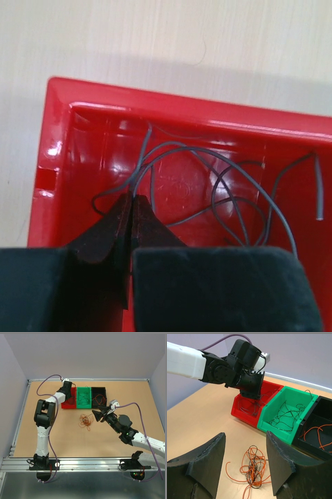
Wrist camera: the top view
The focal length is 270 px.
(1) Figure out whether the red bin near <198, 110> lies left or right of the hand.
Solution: right
